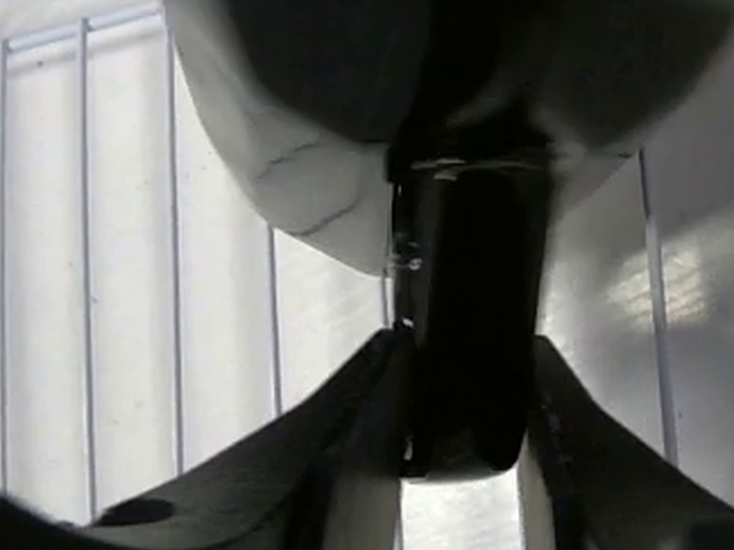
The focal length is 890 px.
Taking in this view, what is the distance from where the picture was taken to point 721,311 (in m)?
0.179

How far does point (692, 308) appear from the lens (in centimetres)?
18.3

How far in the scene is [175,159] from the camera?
25.7cm

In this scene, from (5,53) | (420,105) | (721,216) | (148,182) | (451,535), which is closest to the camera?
(420,105)

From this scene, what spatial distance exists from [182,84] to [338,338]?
3.42 inches

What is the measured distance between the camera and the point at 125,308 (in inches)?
10.39

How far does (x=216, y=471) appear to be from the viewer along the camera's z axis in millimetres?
91

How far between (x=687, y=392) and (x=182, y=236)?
0.143m

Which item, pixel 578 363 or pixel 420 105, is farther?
pixel 578 363

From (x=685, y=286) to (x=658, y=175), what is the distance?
25mm

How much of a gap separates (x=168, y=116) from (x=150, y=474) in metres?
0.100

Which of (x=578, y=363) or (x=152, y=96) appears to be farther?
(x=152, y=96)

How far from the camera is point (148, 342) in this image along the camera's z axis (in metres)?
0.259

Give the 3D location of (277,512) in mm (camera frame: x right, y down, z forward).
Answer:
(-7, 20, 75)

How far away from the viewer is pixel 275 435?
3.97 inches

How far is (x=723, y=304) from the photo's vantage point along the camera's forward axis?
17.9 cm

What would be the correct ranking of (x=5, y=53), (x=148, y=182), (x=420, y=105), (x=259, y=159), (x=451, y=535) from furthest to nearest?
1. (x=5, y=53)
2. (x=148, y=182)
3. (x=451, y=535)
4. (x=259, y=159)
5. (x=420, y=105)

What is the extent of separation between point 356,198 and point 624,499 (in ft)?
0.188

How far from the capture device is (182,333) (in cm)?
25.3

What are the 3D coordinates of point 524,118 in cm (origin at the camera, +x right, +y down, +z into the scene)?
(1.7, -1.7, 9.6)

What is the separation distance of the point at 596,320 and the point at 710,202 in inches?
1.41

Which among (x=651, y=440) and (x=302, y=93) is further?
(x=651, y=440)

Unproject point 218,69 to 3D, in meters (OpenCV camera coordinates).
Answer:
(-0.016, -0.023, 0.103)
